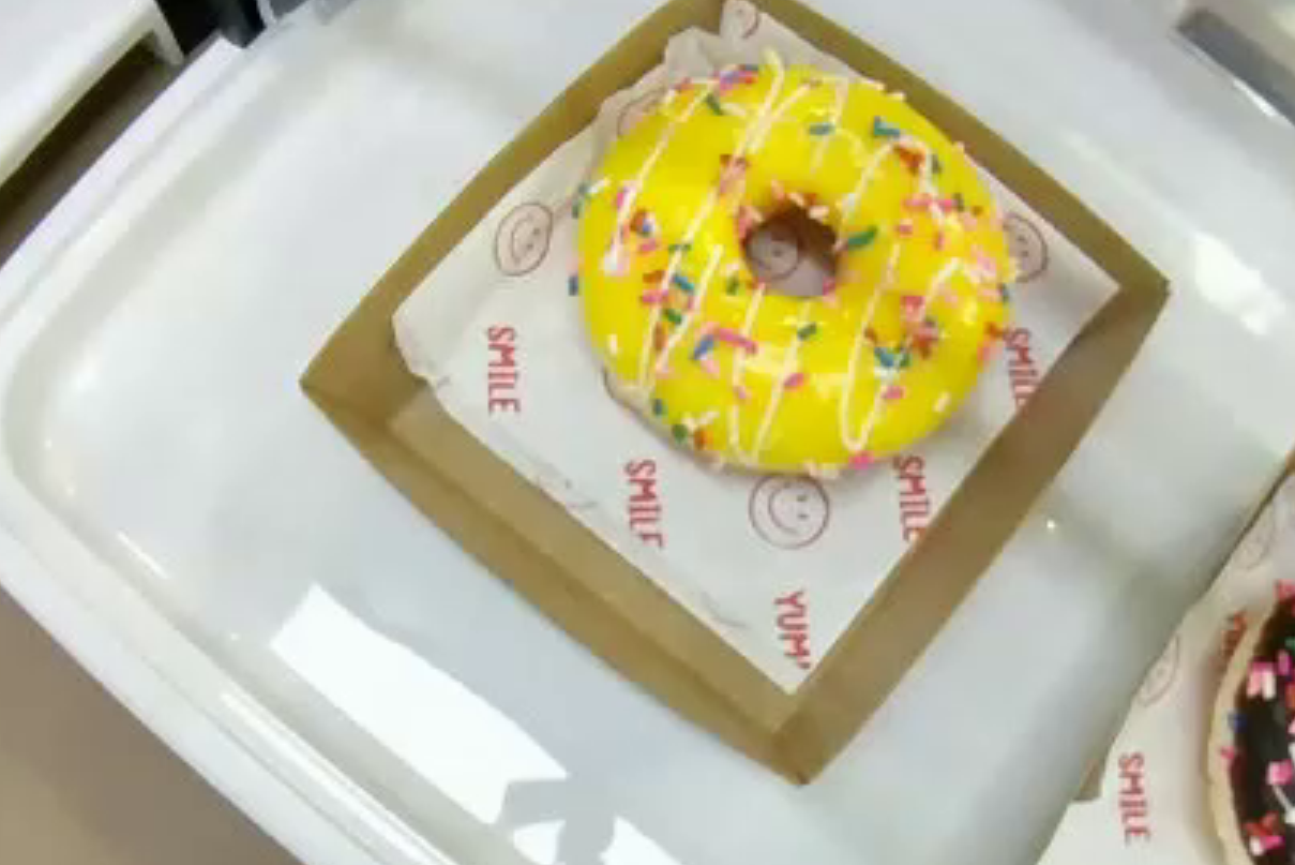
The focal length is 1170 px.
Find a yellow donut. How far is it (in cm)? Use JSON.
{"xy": [759, 377], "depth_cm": 23.0}
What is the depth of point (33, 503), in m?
0.224
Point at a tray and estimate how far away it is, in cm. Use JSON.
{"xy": [194, 532], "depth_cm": 24.1}
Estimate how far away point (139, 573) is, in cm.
23.6
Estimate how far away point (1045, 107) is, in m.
0.283
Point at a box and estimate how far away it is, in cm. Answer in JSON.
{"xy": [380, 403], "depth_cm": 24.2}
